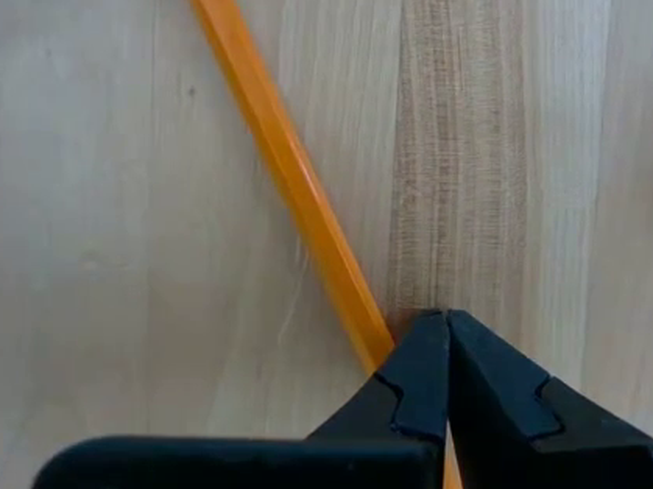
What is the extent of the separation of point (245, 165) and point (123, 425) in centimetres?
5.1

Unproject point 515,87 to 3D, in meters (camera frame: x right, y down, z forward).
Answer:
(0.033, -0.028, 0.086)

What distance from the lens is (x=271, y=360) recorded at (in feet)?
0.302

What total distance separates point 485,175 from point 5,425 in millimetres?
92

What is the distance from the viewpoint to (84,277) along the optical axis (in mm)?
89

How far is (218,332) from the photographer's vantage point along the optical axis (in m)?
0.091

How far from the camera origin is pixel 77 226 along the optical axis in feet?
0.286

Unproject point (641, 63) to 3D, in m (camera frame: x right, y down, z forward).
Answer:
(0.058, -0.034, 0.087)

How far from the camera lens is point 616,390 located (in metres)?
0.096

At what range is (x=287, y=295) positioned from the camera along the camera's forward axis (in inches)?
3.56

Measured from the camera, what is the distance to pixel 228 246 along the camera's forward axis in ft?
0.293

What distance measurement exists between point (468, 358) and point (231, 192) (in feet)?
0.157

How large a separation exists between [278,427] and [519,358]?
46mm

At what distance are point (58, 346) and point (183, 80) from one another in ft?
0.161

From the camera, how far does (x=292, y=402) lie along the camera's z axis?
0.307ft

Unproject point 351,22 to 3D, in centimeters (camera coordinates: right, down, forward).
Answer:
(0.4, -3.7, 8.3)

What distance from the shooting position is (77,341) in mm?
90

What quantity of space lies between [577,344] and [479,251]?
0.094ft
